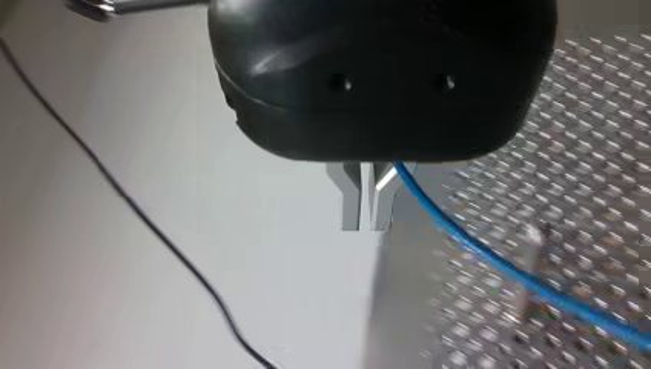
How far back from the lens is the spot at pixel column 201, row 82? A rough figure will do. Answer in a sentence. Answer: The camera sees the spot at pixel column 201, row 82 at a depth of 55 cm.
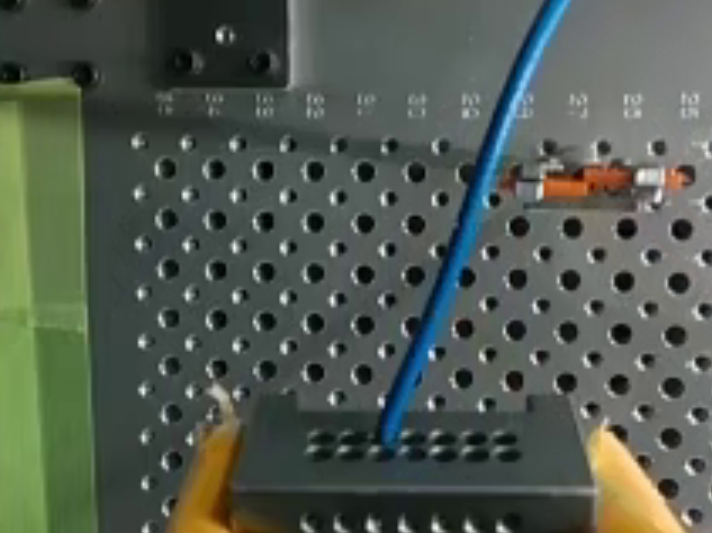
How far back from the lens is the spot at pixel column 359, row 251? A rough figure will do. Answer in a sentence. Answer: The camera sees the spot at pixel column 359, row 251 at a depth of 40 cm.
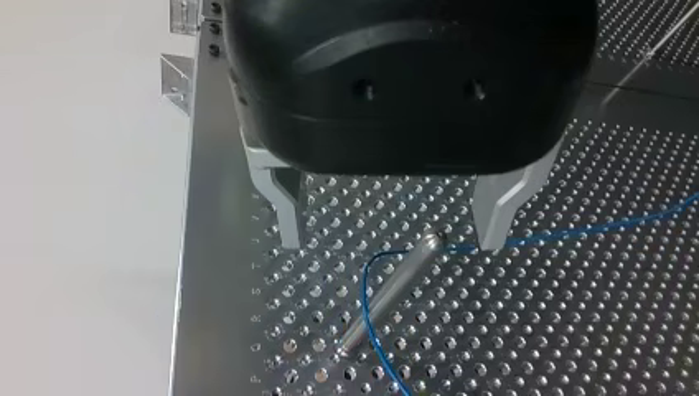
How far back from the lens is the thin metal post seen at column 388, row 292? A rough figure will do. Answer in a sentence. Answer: The camera sees the thin metal post seen at column 388, row 292 at a depth of 27 cm.
